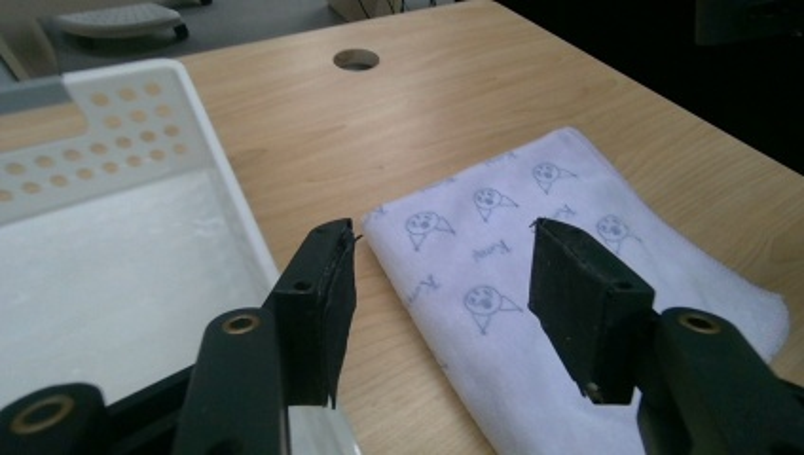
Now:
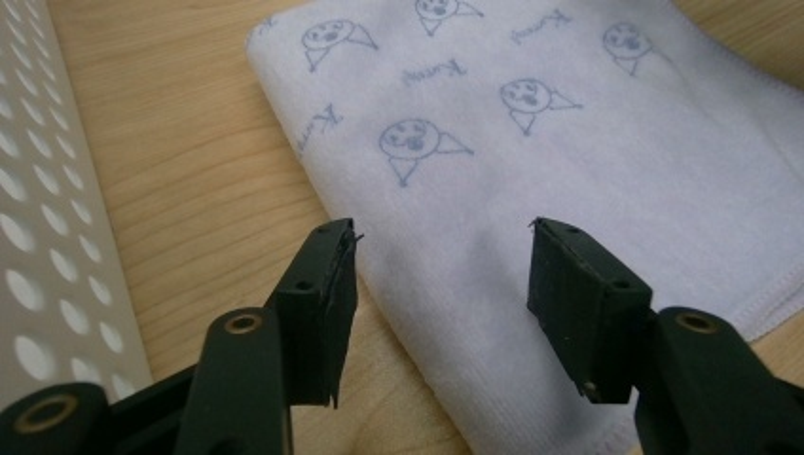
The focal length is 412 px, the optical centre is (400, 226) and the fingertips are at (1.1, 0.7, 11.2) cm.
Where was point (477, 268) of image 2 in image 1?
[532, 387]
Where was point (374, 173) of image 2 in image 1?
[464, 324]
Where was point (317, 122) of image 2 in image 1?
[423, 286]
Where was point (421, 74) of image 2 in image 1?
[484, 252]
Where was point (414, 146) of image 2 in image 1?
[486, 305]
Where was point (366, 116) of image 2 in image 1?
[454, 283]
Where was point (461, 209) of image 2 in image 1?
[520, 349]
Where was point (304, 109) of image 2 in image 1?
[413, 276]
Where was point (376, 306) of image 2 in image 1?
[465, 408]
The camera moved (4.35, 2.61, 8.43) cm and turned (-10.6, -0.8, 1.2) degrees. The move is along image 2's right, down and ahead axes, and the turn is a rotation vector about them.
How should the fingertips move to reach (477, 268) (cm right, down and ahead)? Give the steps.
Same point in image 1: (532, 387)
Lens distortion: small
With the camera's turn undone = (532, 387) rotated by (10.6, 0.8, -1.2) degrees = (534, 302)
Disparity in x = 534 − 477 = 57 px
Pixels from centre = 534 − 400 = 134 px
Depth = (focal length × move right − pixels from centre × move ahead) ÷ disparity = (412 × 4.35 − 134 × 8.43) ÷ 57 = (1792.2 − 1129.62) ÷ 57 = 662.58 ÷ 57 = 11.6 cm
Right of the camera = (x − centre x) × depth ÷ focal length = (477 − 400) × 11.6 ÷ 412 = 2.2 cm
Down from the camera = (y − centre y) × depth ÷ focal length = (268 − 226) × 11.6 ÷ 412 = 1.2 cm
From the fingertips = (right, down, depth) − fingertips = (2.2, 1.2, 11.6) − (1.1, 0.7, 11.2) = (1.1, 0.5, 0.4) cm
Between the fingers? yes
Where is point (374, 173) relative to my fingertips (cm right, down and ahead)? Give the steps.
Same point in image 1: (464, 324)
Lens distortion: small
With the camera's turn undone = (464, 324) rotated by (10.6, 0.8, -1.2) degrees = (469, 245)
Disparity in x = 469 − 374 = 95 px
Pixels from centre = 469 − 400 = 69 px
Depth = (focal length × move right − pixels from centre × move ahead) ÷ disparity = (412 × 4.35 − 69 × 8.43) ÷ 95 = (1792.2 − 581.67) ÷ 95 = 1210.53 ÷ 95 = 12.7 cm
Right of the camera = (x − centre x) × depth ÷ focal length = (374 − 400) × 12.7 ÷ 412 = -0.8 cm
Down from the camera = (y − centre y) × depth ÷ focal length = (173 − 226) × 12.7 ÷ 412 = -1.6 cm
From the fingertips = (right, down, depth) − fingertips = (-0.8, -1.6, 12.7) − (1.1, 0.7, 11.2) = (-1.9, -2.3, 1.5) cm
Between the fingers? no
